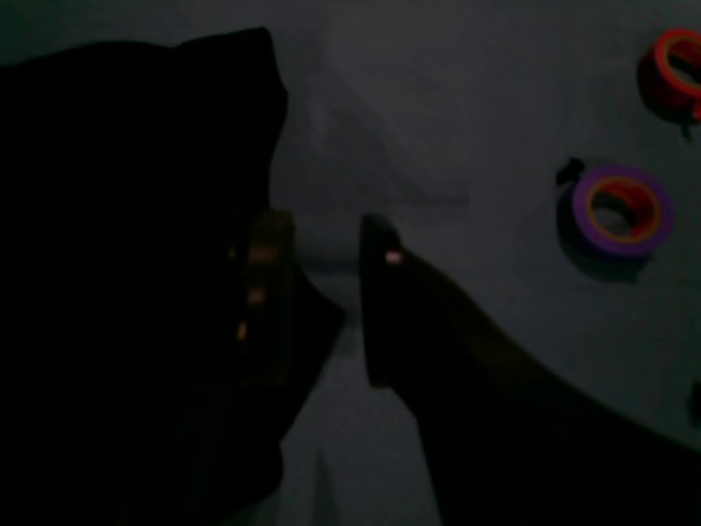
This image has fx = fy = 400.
Input: I'd like to know which is nearer the camera: the spot at pixel (625, 72) or the spot at pixel (591, 329).
Output: the spot at pixel (591, 329)
Input: Tell me how far into the scene the spot at pixel (485, 129) sits, measured from the camera. Answer in centimeters.
Output: ~23.8 cm
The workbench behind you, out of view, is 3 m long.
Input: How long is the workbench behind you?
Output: The workbench behind you is 3 m long.
Input: Please determine whether the spot located at (687, 70) is closer to the camera than the spot at pixel (621, 332).
Output: no
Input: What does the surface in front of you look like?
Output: It is a dimly lit, plain grey surface.
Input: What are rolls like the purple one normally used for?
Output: Taping or sticking things together
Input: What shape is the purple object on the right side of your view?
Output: It is a round ring with a hole through the middle.
Input: Report the depth value at the spot at pixel (615, 394). Answer in centimeters.
Output: ~21.1 cm
